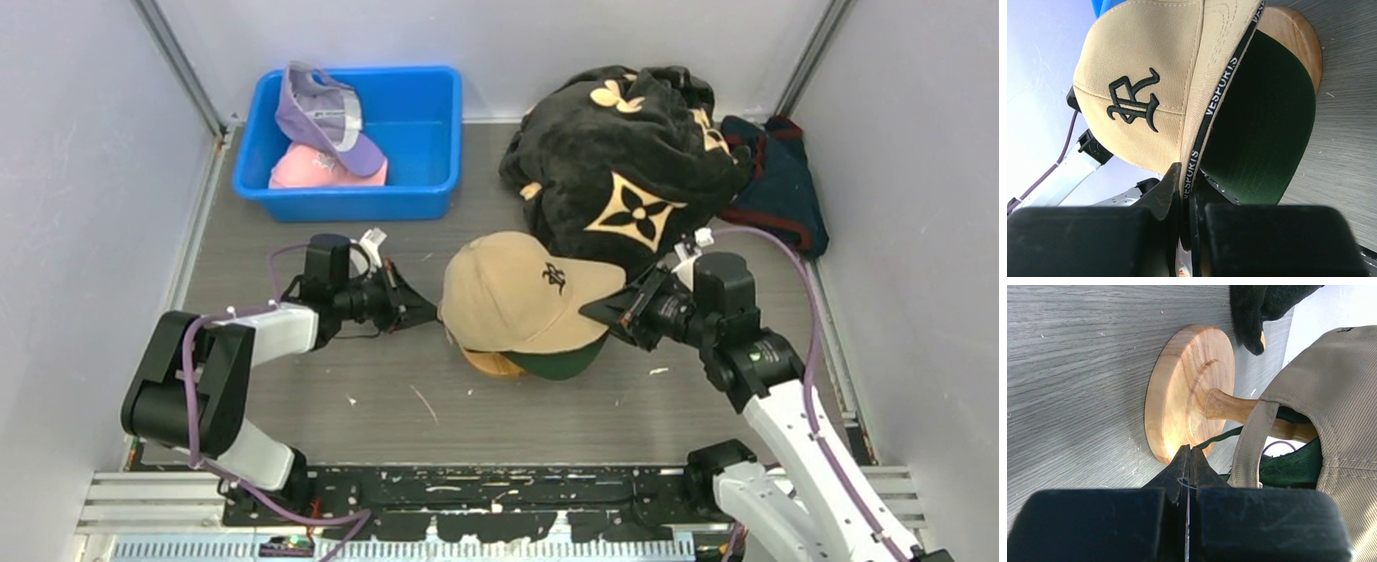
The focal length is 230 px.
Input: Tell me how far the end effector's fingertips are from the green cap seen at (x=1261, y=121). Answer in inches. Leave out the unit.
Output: 2.3
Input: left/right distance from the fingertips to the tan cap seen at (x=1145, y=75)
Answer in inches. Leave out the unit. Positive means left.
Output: +1.0
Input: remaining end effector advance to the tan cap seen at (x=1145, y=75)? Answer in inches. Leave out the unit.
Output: 1.8
